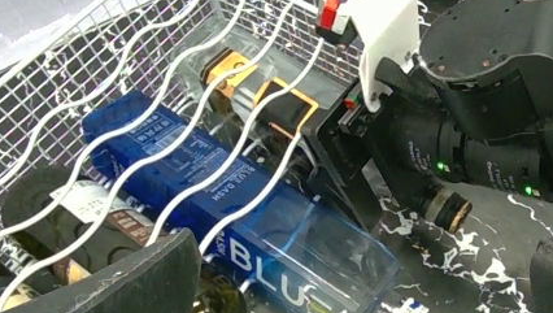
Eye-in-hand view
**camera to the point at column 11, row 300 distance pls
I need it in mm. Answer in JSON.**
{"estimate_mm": 416}

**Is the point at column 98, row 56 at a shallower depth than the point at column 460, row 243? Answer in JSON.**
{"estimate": false}

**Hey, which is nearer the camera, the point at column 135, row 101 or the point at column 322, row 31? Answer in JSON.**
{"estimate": "point at column 322, row 31"}

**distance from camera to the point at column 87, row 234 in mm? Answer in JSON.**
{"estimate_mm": 415}

